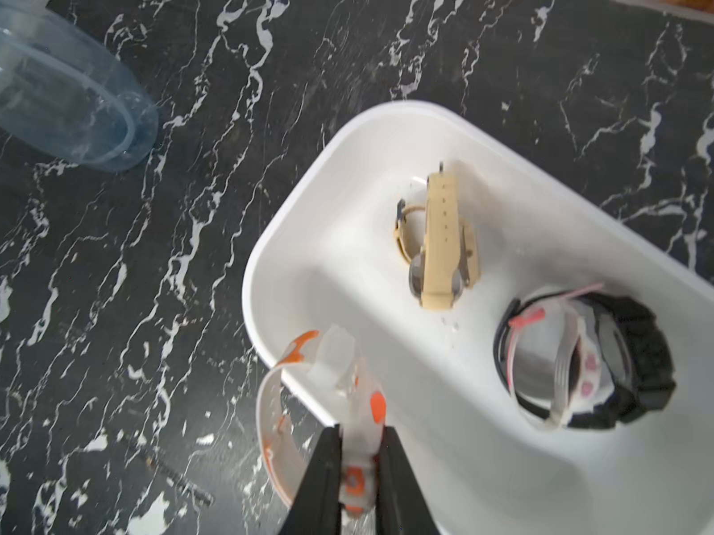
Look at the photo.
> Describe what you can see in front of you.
A white bin sits on a dark surface, with a beige watch and a black watch or band inside it, along with a pinkish-white band. Your dark gripper is at a white band with orange patches near the bin's edge. A see-through blue object lies off to the upper left.
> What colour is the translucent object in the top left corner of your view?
The translucent object in the top left is blue.
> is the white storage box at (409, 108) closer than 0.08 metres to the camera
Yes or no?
No.
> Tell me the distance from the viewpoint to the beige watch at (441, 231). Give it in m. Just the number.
0.165
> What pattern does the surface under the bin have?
It has a marble-like pattern of jagged white veins.
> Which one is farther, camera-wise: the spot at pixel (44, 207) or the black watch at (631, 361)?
spot at pixel (44, 207)
